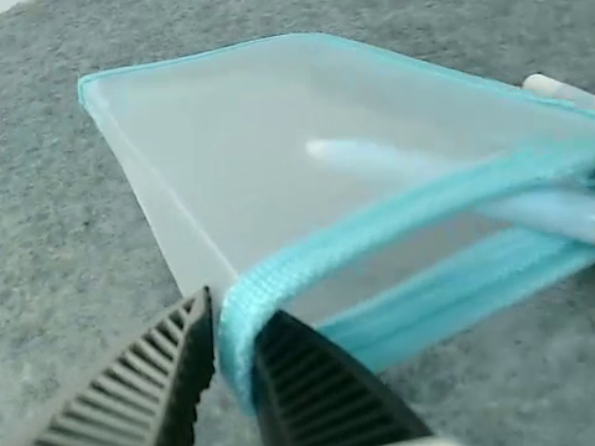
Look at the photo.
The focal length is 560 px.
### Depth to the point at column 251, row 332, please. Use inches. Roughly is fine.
4 in

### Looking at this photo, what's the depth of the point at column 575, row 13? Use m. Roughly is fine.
0.26 m

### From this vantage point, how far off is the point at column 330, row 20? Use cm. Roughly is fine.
28 cm

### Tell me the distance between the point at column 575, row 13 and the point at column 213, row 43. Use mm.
171 mm

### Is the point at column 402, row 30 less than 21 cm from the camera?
no

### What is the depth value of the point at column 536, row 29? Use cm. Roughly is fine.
25 cm

